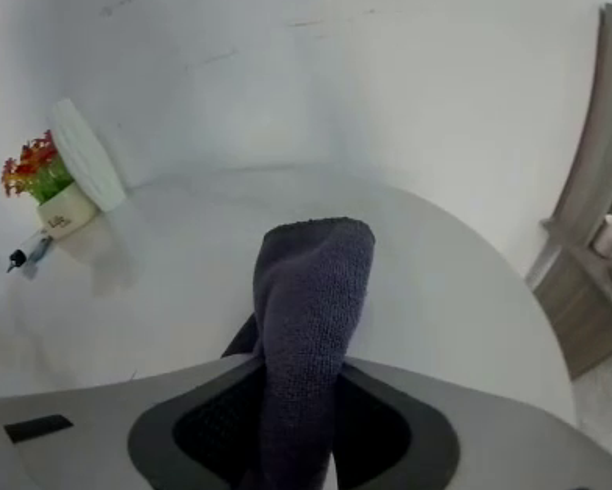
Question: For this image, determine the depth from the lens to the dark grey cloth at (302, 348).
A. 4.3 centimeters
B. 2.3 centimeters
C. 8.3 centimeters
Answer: C

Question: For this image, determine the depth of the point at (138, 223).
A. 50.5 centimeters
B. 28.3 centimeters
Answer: B

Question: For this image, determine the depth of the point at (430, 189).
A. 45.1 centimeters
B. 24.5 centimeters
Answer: A

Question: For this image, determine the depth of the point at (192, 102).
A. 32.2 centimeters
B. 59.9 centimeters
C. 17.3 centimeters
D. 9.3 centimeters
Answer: A

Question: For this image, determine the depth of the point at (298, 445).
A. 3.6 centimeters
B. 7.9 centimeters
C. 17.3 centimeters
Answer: B

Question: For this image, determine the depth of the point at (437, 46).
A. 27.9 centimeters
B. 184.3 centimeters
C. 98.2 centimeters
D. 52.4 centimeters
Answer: A

